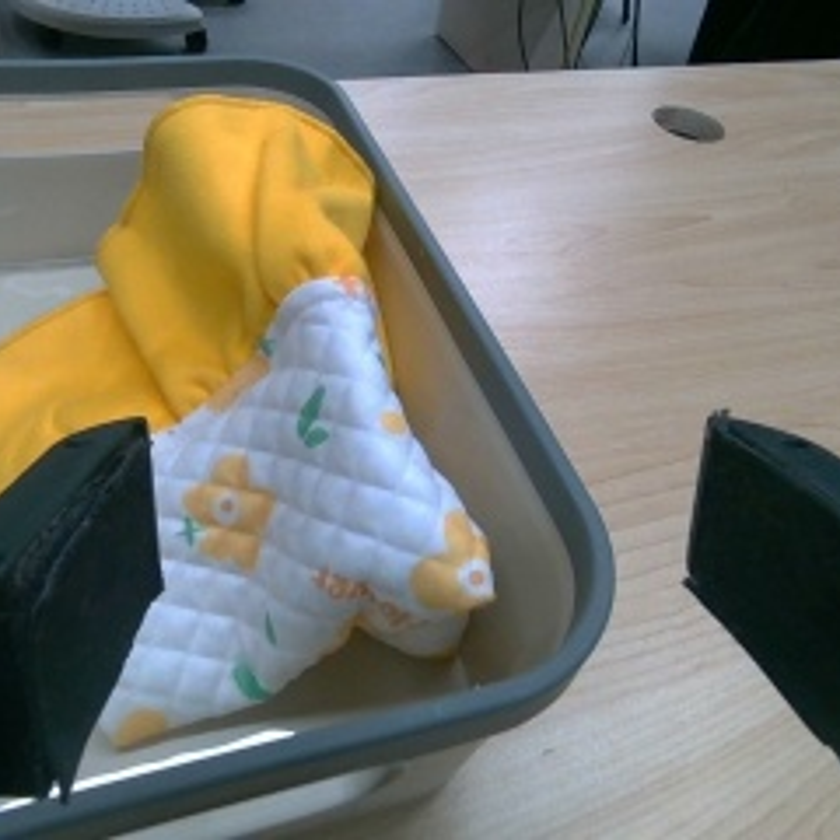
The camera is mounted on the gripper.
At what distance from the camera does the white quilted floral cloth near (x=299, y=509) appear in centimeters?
18.7
